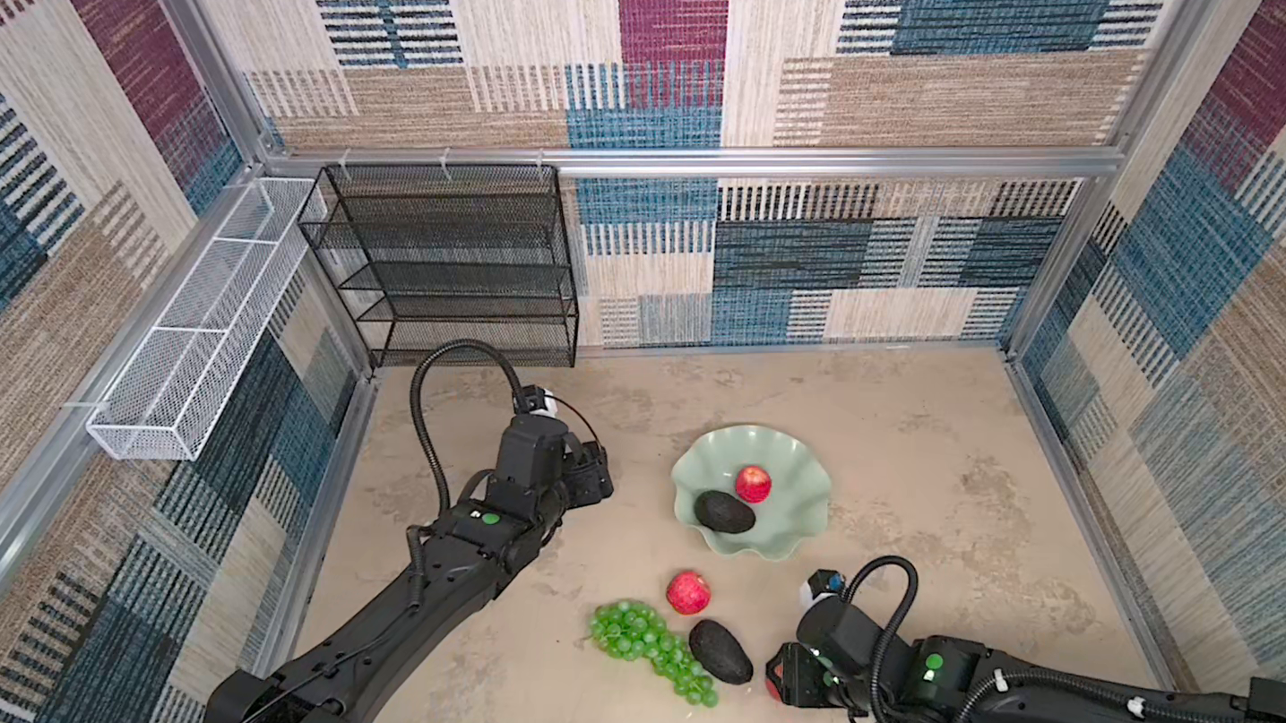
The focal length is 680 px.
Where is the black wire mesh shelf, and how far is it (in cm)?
(433, 264), 112.1 cm
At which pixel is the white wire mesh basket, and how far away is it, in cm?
(162, 405), 71.3 cm
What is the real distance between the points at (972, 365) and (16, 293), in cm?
128.2
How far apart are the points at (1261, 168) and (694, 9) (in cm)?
66.3
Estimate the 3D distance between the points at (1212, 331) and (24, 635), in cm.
128.2
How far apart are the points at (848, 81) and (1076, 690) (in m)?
0.758
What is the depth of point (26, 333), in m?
0.610
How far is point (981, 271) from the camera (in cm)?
116.0
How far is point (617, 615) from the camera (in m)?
0.883
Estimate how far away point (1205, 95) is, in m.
0.829
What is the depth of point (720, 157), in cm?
98.1
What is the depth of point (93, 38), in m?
0.686
